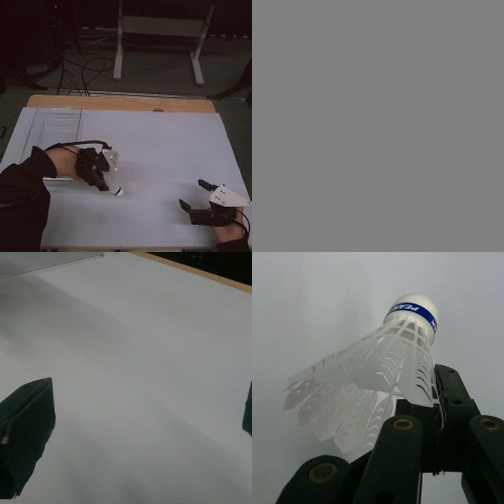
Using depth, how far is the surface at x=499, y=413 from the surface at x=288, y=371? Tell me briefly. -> About 193 mm apart.
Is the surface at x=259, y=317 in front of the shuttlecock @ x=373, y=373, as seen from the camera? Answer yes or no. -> no
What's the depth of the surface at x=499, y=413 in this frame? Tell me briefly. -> It's 218 mm away.
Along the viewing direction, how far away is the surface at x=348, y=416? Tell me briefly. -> About 130 mm.
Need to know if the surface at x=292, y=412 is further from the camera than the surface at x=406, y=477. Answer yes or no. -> yes
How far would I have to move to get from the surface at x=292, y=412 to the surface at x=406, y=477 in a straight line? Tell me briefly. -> Estimated: 176 mm.
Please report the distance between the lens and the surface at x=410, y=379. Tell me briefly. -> 95 mm.
